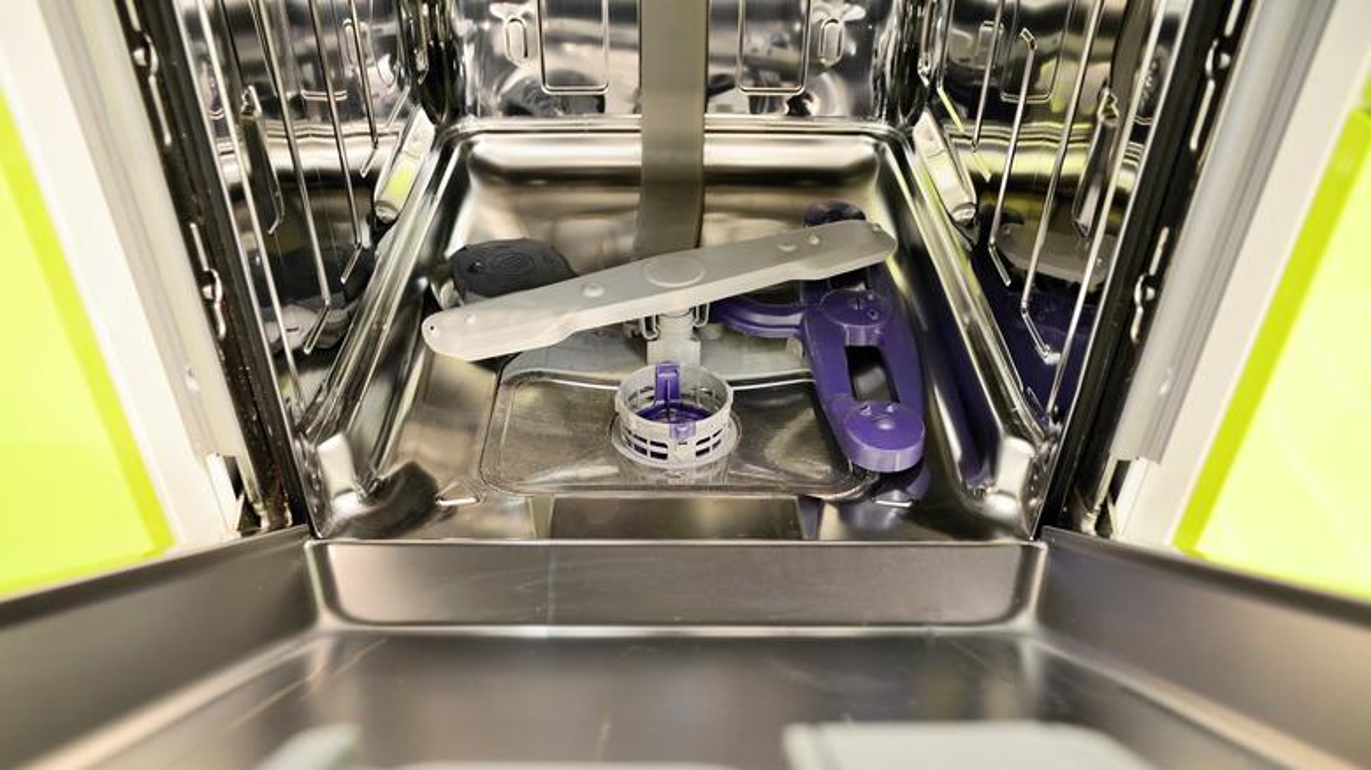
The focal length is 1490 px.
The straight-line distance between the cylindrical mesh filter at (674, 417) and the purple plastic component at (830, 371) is 120 millimetres.
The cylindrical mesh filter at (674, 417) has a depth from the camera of 1075 millimetres.
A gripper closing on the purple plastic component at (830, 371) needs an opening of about 83 millimetres.
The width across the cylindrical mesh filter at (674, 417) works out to 83 millimetres.
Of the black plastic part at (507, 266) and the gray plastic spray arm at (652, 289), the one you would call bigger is the gray plastic spray arm.
